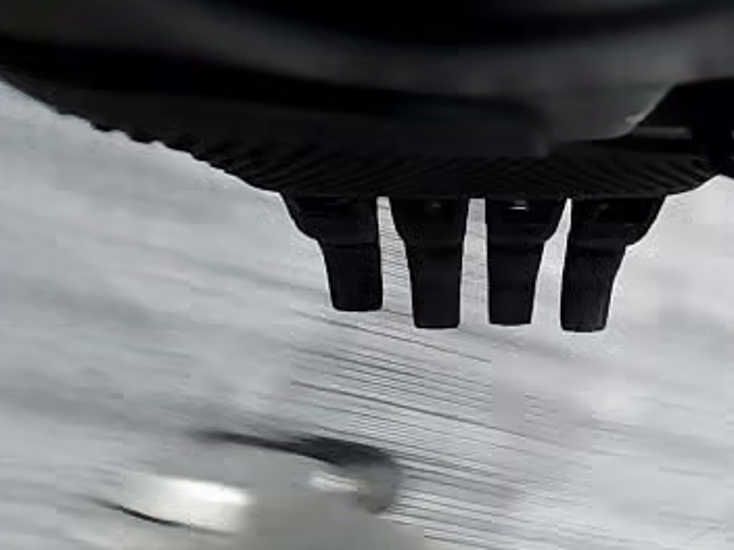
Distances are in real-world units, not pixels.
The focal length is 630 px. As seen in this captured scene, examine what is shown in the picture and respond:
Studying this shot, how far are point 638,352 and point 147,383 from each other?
439mm

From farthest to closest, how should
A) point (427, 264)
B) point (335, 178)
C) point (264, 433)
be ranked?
point (264, 433) > point (427, 264) > point (335, 178)

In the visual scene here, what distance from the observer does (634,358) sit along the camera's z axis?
571 mm

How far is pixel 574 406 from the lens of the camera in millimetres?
570

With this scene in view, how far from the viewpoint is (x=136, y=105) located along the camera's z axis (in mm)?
71

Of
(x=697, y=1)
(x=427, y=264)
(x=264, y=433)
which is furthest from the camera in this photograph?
(x=264, y=433)

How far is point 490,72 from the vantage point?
0.057 m

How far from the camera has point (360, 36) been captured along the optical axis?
55mm

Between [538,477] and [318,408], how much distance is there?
21.2cm

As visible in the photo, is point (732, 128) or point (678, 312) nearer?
point (732, 128)

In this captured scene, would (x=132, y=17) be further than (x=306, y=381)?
No

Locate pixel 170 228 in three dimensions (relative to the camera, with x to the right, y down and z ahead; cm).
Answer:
(-16.0, -3.7, 58.0)

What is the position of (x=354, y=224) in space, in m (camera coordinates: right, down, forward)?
(-0.002, -0.011, 0.150)

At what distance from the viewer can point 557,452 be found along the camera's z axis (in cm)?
56.8

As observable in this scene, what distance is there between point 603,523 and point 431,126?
1.981 ft

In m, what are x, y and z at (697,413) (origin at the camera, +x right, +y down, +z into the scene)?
(0.324, 0.136, 0.572)

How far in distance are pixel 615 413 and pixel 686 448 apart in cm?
8.6

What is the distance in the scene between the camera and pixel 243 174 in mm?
93

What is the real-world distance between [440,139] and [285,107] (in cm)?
1.6

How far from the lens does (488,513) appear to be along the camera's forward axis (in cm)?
56.3

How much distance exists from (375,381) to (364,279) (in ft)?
1.318

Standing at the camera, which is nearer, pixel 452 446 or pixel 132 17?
pixel 132 17

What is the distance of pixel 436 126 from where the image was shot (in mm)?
67
